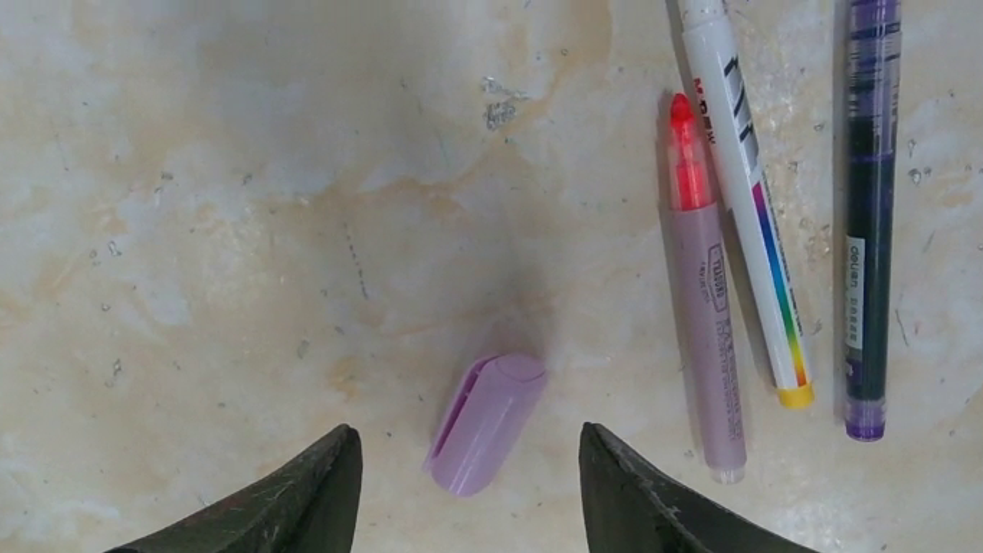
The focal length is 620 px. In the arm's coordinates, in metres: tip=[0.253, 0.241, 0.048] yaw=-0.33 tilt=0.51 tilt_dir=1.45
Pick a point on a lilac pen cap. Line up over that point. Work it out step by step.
Lilac pen cap: at (501, 388)
Where the gripper would land: (484, 384)
Gap right in the picture ~ 0.004 m
Gap up in the picture ~ -0.001 m
Picture right, in the arm's axes = (cos(yaw), sin(yaw)) = (cos(-0.33), sin(-0.33)) = (0.946, -0.324)
Picture up, in the arm's axes = (-sin(yaw), cos(yaw)) = (0.324, 0.946)
Move = gap right * picture right + gap up * picture up = 0.004 * (0.946, -0.324) + (-0.001) * (0.324, 0.946) = (0.003, -0.002) m
Goal = tip + move = (0.253, 0.241) + (0.003, -0.002) = (0.256, 0.239) m
Length of the move = sqrt(0.003**2 + (-0.002)**2) = 0.004 m
Lined up to begin with (within 0.02 m)? 0.004 < 0.02, so yes
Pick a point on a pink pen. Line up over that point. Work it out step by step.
Pink pen: at (695, 215)
Where the gripper would land: (484, 384)
Gap right in the picture ~ 0.051 m
Gap up in the picture ~ 0.050 m
Picture right, in the arm's axes = (cos(yaw), sin(yaw)) = (cos(-0.33), sin(-0.33)) = (0.946, -0.324)
Picture up, in the arm's axes = (-sin(yaw), cos(yaw)) = (0.324, 0.946)
Move = gap right * picture right + gap up * picture up = 0.051 * (0.946, -0.324) + 0.050 * (0.324, 0.946) = (0.064, 0.031) m
Goal = tip + move = (0.253, 0.241) + (0.064, 0.031) = (0.317, 0.272) m
Length of the move = sqrt(0.064**2 + 0.031**2) = 0.071 m
Lined up to begin with (within 0.02 m)? 0.071 >= 0.02, so no
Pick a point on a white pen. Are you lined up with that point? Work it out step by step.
White pen: at (708, 39)
Where the gripper would land: (484, 384)
Gap right in the picture ~ 0.049 m
Gap up in the picture ~ 0.088 m
Picture right, in the arm's axes = (cos(yaw), sin(yaw)) = (cos(-0.33), sin(-0.33)) = (0.946, -0.324)
Picture up, in the arm's axes = (-sin(yaw), cos(yaw)) = (0.324, 0.946)
Move = gap right * picture right + gap up * picture up = 0.049 * (0.946, -0.324) + 0.088 * (0.324, 0.946) = (0.075, 0.067) m
Goal = tip + move = (0.253, 0.241) + (0.075, 0.067) = (0.328, 0.308) m
Length of the move = sqrt(0.075**2 + 0.067**2) = 0.101 m
Lined up (within 0.02 m)? 0.101 >= 0.02, so no
